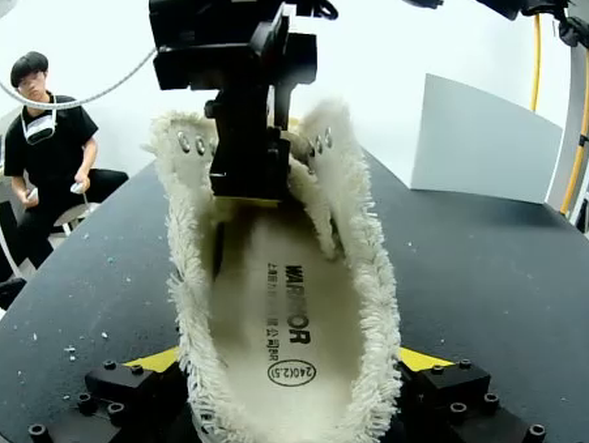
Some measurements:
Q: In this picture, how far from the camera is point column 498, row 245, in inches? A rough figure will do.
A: 8in
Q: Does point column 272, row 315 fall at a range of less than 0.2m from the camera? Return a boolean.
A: true
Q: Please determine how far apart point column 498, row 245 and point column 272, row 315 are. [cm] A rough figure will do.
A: 22cm
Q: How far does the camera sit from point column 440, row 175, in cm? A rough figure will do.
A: 30cm
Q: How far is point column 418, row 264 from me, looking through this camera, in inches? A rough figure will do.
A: 7in
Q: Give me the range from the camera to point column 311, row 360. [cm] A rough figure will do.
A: 10cm
